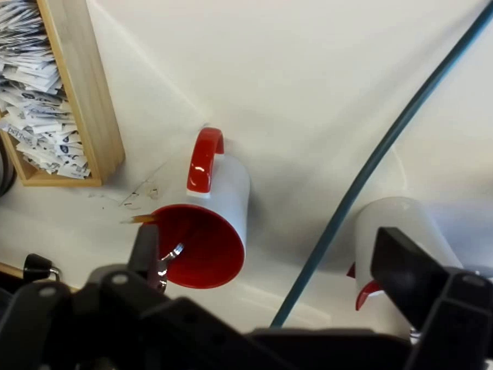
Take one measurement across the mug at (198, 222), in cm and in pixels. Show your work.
Physical span ≈ 13.7 cm
Edge pixels: (194, 288), (206, 127)
Span in pixels = √((206 - 194)² + (288 - 127)²) = 161 px
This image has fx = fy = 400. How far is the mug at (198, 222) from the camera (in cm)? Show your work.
Distance from the camera = focal length · physical span / span in pixels = 400 · 13.7 / 161 = 34.0 cm
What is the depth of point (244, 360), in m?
0.08
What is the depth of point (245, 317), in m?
0.52
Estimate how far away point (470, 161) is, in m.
0.34
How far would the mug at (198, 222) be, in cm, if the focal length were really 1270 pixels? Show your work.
Distance from the camera = focal length · physical span / span in pixels = 1270 · 13.7 / 161 = 108.1 cm
